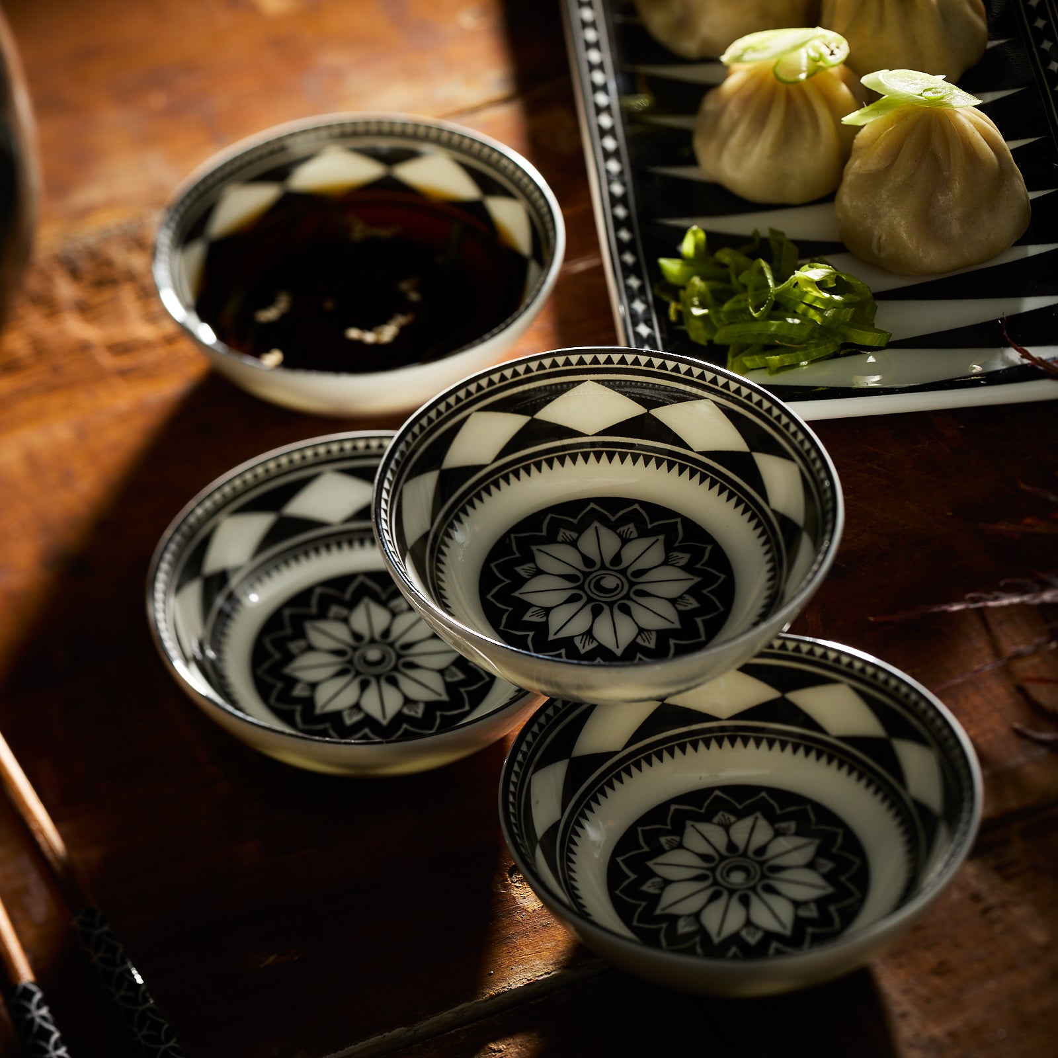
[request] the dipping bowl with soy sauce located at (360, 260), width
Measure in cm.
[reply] ~11.3 cm.
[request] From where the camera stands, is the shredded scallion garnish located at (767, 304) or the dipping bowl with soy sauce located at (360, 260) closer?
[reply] The shredded scallion garnish.
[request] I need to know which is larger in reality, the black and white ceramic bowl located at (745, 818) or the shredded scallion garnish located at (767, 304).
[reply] The black and white ceramic bowl.
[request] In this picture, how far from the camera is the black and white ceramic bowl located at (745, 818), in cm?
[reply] ~34.6 cm.
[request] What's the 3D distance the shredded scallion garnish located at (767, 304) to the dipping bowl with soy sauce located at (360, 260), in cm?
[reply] ~14.7 cm.
